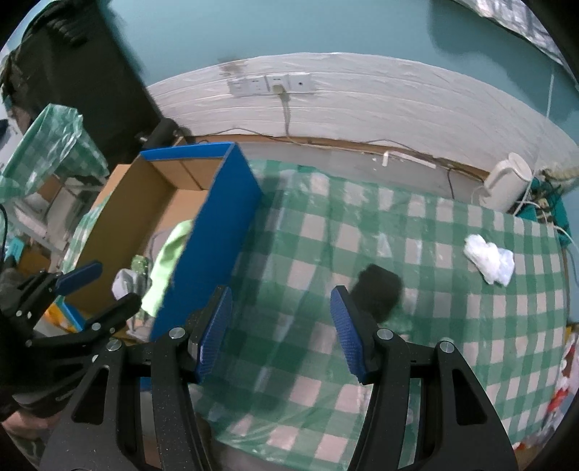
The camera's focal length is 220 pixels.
1. Estimate the distance between the camera and the point at column 251, row 276.
Around 28.8 centimetres.
2. Tell me which of the tablecloth @ column 431, row 340 and the point at column 115, row 110 sits nearer to the lens.
The tablecloth @ column 431, row 340.
3. What's the length of the vector from the tablecloth @ column 431, row 340 to the point at column 459, row 227?
Around 16.9 centimetres.
4. Say which is nearer to the lens: the point at column 291, row 305 or the point at column 219, row 137.
The point at column 291, row 305.
5. what is distance of the point at column 459, row 227 to the camera
Around 25.6 centimetres.
6. Of the point at column 328, row 253 and the point at column 146, row 153, which sits deeper in the scene?
The point at column 146, row 153.
